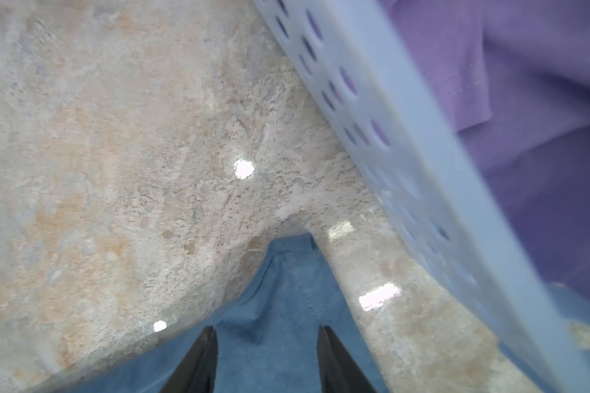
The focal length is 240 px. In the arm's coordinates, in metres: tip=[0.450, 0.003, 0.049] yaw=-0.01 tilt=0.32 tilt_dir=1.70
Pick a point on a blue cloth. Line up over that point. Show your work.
Blue cloth: at (265, 325)
Spot straight below the gripper: (276, 295)
Gap right in the picture ≈ -0.005 m
Gap up in the picture ≈ -0.017 m
Picture right, in the arm's axes = (cos(yaw), sin(yaw)) = (cos(-0.01), sin(-0.01)) = (1.000, -0.010)
Picture up, in the arm's axes = (-sin(yaw), cos(yaw)) = (0.010, 1.000)
Move = gap right * picture right + gap up * picture up = -0.005 * (1.000, -0.010) + (-0.017) * (0.010, 1.000) = (-0.005, -0.017) m
Target = tip + move = (0.450, 0.003) + (-0.005, -0.017) = (0.445, -0.014) m
Distance to move = sqrt((-0.005)^2 + (-0.017)^2) = 0.018 m
Lined up to begin with (within 0.02 m)? 0.018 < 0.02, so yes
